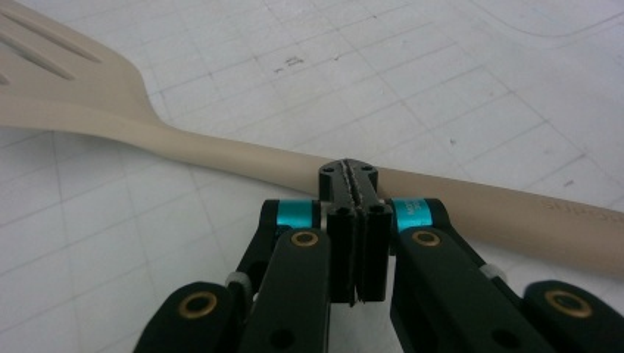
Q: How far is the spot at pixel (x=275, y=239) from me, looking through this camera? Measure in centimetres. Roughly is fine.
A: Estimated at 8cm.
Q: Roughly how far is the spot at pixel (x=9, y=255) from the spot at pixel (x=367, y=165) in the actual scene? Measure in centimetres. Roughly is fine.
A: About 13cm.
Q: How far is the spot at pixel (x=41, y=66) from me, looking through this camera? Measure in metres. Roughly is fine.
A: Close to 0.11m.
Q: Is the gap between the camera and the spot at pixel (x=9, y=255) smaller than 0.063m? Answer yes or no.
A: No
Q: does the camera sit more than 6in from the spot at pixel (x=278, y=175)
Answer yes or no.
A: No
